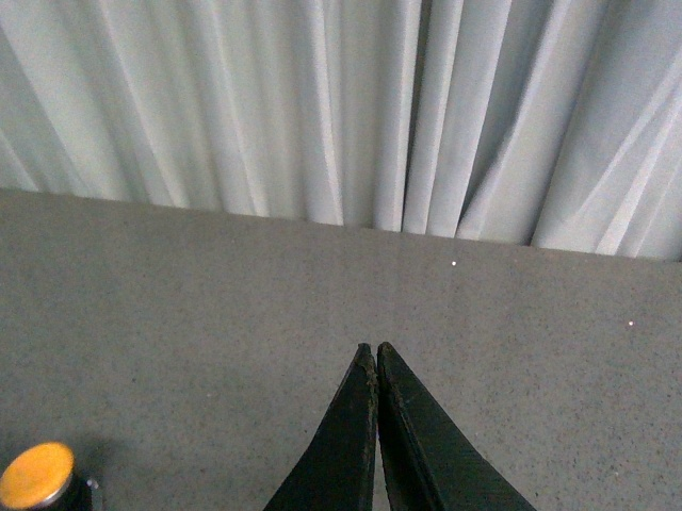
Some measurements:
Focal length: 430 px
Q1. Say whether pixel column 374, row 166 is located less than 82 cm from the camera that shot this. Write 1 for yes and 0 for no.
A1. 1

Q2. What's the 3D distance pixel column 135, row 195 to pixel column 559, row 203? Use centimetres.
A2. Roughly 63.2 cm.

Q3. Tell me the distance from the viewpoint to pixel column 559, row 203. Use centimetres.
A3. Close to 50.8 cm.

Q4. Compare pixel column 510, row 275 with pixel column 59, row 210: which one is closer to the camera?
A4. Looks like pixel column 510, row 275.

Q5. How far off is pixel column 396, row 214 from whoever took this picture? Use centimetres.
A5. The depth is 58.2 cm.

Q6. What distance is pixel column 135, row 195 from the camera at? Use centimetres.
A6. It's roughly 69.6 cm from the lens.

